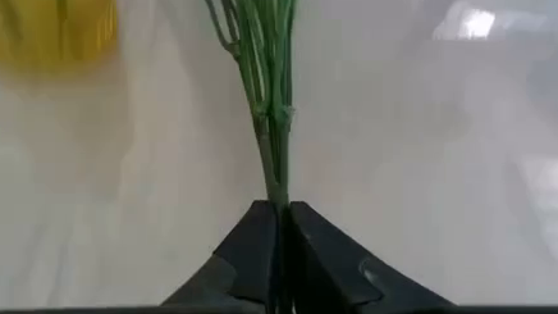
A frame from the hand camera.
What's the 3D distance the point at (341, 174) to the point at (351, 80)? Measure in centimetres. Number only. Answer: 5.3
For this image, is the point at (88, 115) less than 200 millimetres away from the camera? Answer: yes
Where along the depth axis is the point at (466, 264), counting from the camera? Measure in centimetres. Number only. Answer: 16.5
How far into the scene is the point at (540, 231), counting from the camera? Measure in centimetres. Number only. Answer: 18.1
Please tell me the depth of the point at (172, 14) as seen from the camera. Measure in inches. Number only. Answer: 7.7
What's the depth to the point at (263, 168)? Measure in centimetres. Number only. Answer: 15.8
